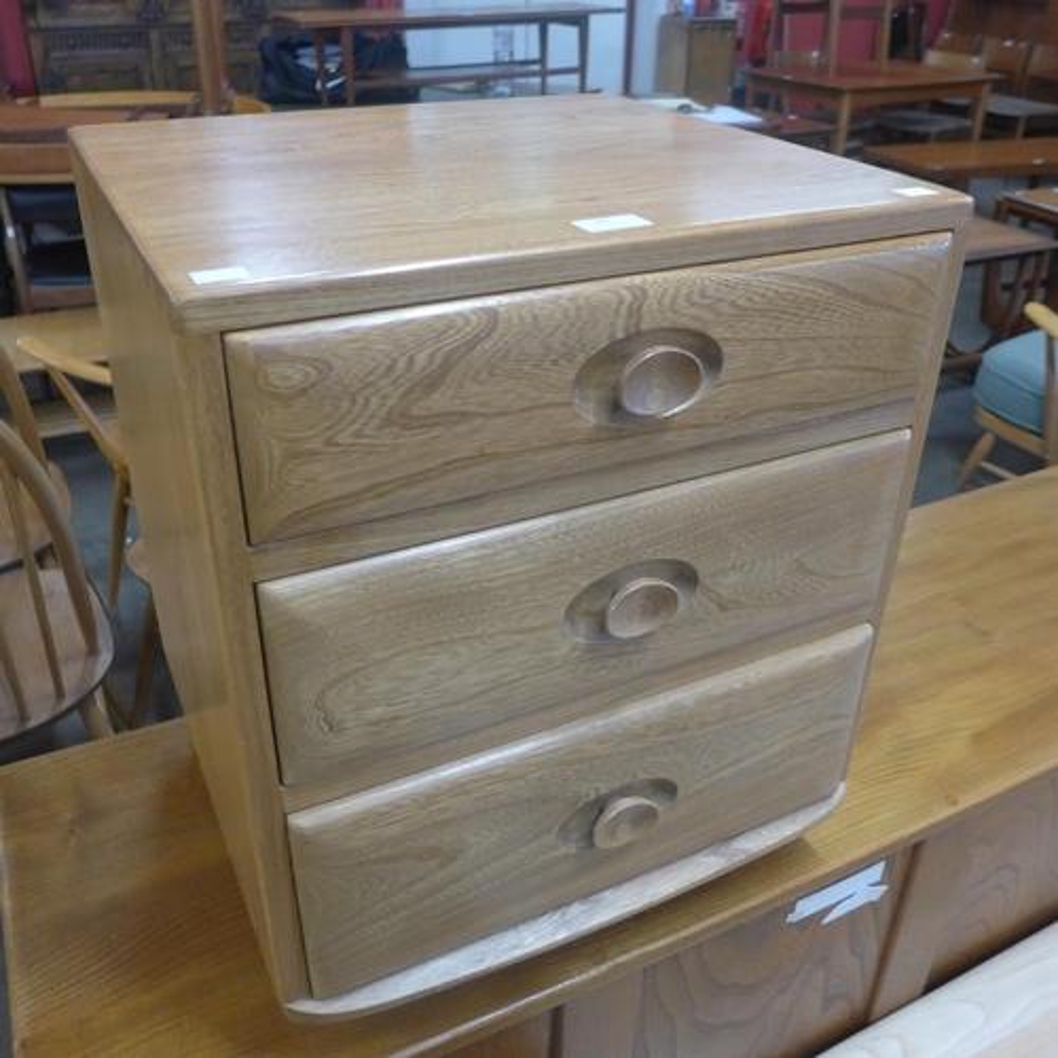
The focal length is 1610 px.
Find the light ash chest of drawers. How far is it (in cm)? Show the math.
Pixel: (506, 504)
Edges: (430, 987), (582, 98)
Apparent span = sqrt((582 - 430)^2 + (987 - 98)^2) = 902 px
Actual span: about 57.5 cm
Distance = focal length * actual span / apparent span = 1610 * 57.5 / 902 = 102.6 cm
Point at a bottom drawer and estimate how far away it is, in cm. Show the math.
Pixel: (568, 811)
Edges: (305, 917), (860, 692)
Apparent span = sqrt((860 - 305)^2 + (917 - 692)^2) = 599 px
Actual span: about 41.9 cm
Distance = focal length * actual span / apparent span = 1610 * 41.9 / 599 = 112.6 cm
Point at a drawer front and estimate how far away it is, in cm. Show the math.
Pixel: (574, 388)
Edges: (244, 451), (936, 312)
Apparent span = sqrt((936 - 244)^2 + (451 - 312)^2) = 706 px
Actual span: about 41.9 cm
Distance = focal length * actual span / apparent span = 1610 * 41.9 / 706 = 95.6 cm
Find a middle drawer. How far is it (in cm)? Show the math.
Pixel: (570, 610)
Edges: (271, 705), (894, 508)
Apparent span = sqrt((894 - 271)^2 + (705 - 508)^2) = 653 px
Actual span: about 42.3 cm
Distance = focal length * actual span / apparent span = 1610 * 42.3 / 653 = 104.3 cm
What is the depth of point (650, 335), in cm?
96.9
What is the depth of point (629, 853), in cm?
118.2
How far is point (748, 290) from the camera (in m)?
0.98
